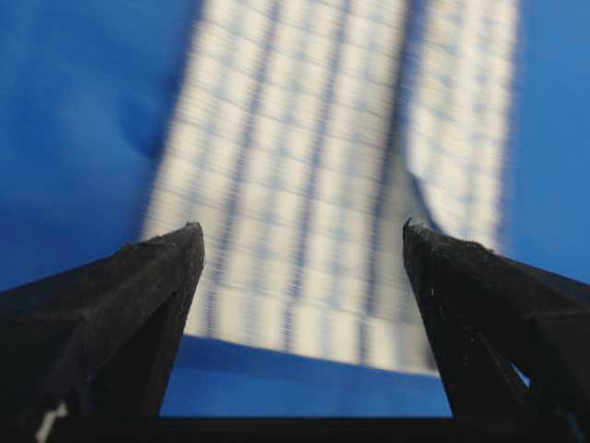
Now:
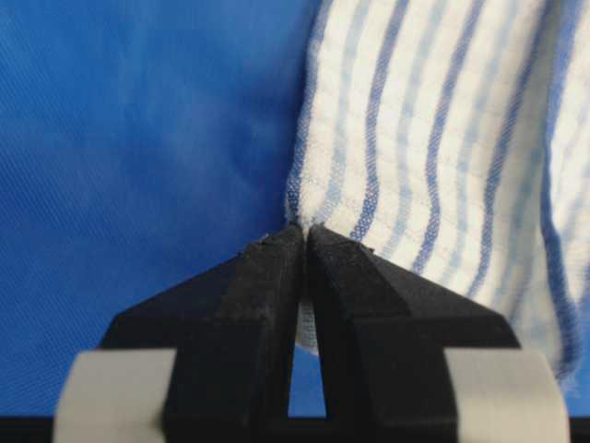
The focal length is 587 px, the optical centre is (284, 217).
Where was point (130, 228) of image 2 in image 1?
[25, 201]
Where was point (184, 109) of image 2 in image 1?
[80, 82]
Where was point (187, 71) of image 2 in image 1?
[82, 46]
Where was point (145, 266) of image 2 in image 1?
[42, 240]
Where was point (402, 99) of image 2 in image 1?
[297, 69]
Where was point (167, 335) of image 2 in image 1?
on the gripper
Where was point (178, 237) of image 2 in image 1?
[77, 209]
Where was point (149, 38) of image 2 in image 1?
[42, 14]
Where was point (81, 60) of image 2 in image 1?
out of view
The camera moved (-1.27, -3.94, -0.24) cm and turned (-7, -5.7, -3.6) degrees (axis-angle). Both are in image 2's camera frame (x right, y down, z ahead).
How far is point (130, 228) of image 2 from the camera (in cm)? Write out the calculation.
Same point in image 1: (25, 201)
Lens distortion: small
Corrected for the turn = (25, 201) rotated by (7, 5.7, 3.6) degrees = (93, 116)
Parallax in y = 116 − 228 = -112 px
Pixels from centre = 116 − 217 = -101 px
Depth = (focal length × move down − pixels from centre × move ahead) ÷ parallax = (587 × (-3.94) − (-101) × (-0.24)) ÷ (-112) = (-2312.78 − 24.24) ÷ (-112) = -2337.02 ÷ (-112) = 20.9 cm
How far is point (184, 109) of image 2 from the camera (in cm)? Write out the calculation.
Same point in image 1: (80, 82)
Lens distortion: small
Corrected for the turn = (80, 82) rotated by (7, 5.7, 3.6) degrees = (148, -2)
Parallax in y = -2 − 109 = -111 px
Pixels from centre = -2 − 217 = -219 px
Depth = (focal length × move down − pixels from centre × move ahead) ÷ parallax = (587 × (-3.94) − (-219) × (-0.24)) ÷ (-111) = (-2312.78 − 52.56) ÷ (-111) = -2365.34 ÷ (-111) = 21.3 cm
